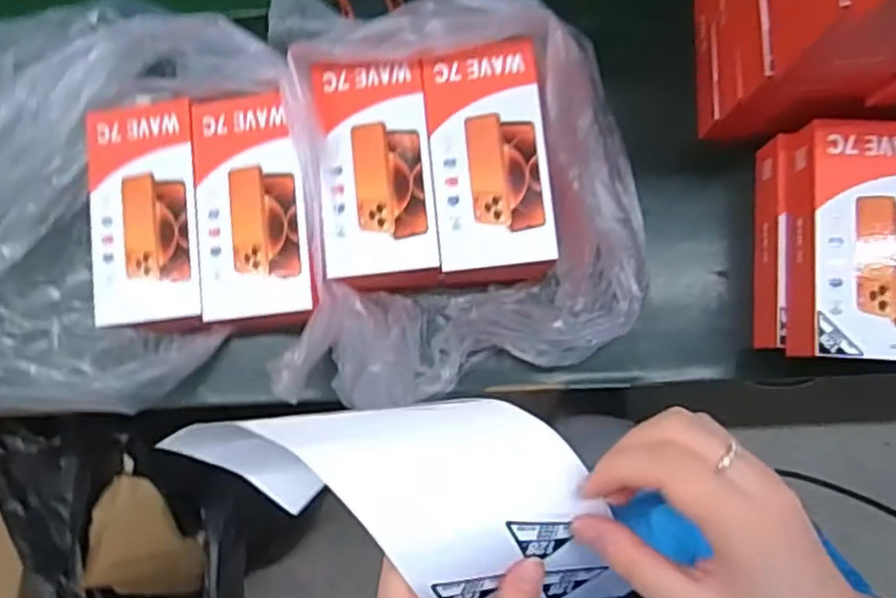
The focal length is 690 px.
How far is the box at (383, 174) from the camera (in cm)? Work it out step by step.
Endpoints: (366, 62), (385, 290)
Physical size ≈ 18.9 cm
Size in pixels = √((385 - 366)² + (290 - 62)²) = 229 px
Depth = focal length · physical size / size in pixels = 690 · 18.9 / 229 = 56.9 cm
